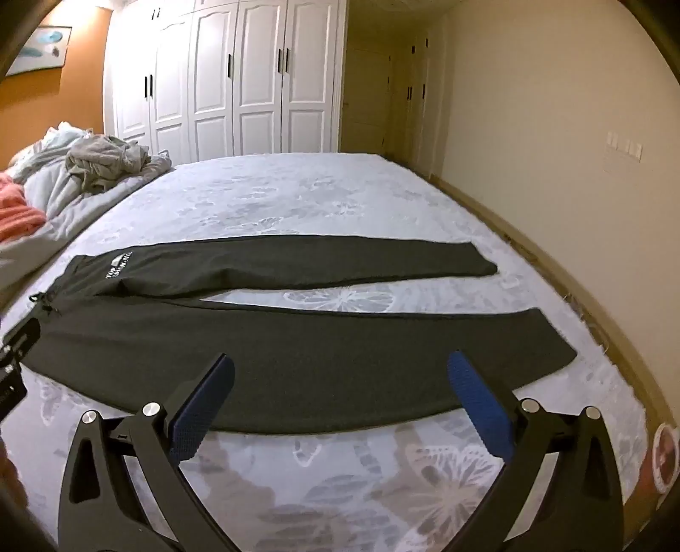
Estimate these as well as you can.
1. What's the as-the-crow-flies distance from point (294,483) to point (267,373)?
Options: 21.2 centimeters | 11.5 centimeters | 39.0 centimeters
11.5 centimeters
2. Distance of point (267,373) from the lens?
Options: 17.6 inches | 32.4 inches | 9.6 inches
9.6 inches
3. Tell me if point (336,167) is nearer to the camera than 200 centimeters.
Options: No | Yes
Yes
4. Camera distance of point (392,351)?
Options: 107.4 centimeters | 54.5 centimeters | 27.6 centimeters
27.6 centimeters
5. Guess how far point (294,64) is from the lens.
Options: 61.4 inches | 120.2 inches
61.4 inches
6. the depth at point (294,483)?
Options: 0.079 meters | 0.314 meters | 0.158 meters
0.158 meters
